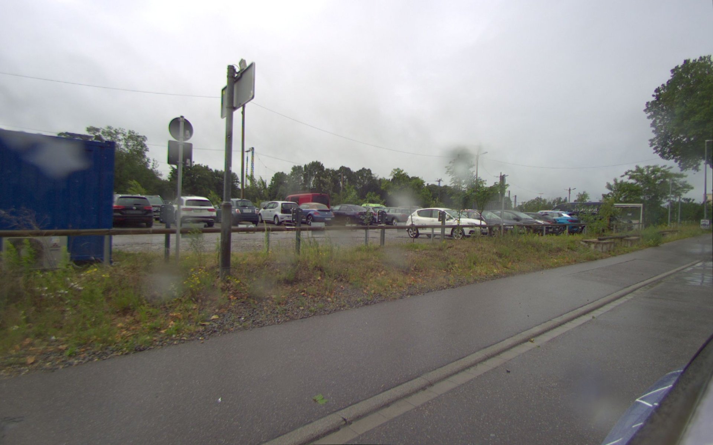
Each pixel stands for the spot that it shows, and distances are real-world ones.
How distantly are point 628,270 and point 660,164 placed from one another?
113 ft

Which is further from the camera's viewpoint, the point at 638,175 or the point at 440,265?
the point at 638,175

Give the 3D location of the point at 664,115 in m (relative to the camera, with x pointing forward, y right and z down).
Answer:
(56.09, 47.57, -15.06)

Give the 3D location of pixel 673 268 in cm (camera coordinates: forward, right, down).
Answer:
(1099, 958, 144)

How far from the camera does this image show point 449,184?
42.4ft

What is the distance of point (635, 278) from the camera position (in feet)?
29.3

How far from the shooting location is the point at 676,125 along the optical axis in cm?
5207

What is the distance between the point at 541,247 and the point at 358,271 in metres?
8.20

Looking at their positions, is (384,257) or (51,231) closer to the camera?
(51,231)

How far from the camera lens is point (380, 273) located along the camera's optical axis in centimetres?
742

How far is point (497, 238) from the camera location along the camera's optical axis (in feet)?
39.5

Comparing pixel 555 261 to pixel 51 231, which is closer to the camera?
pixel 51 231

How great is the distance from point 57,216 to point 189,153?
252 cm

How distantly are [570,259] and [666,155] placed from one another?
63297mm

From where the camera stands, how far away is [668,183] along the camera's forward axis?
3509 centimetres

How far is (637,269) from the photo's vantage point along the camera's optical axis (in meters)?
10.4

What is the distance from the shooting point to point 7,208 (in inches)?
242

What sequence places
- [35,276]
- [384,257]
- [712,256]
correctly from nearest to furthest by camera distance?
[35,276] < [384,257] < [712,256]

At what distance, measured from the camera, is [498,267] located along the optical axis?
9.07 metres

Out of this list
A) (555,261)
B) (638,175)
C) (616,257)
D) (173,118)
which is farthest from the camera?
(638,175)

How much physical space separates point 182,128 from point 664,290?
10.1 meters

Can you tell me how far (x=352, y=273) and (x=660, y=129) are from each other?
236 feet

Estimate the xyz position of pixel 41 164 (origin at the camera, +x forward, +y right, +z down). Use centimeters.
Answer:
(640, -538, -89)
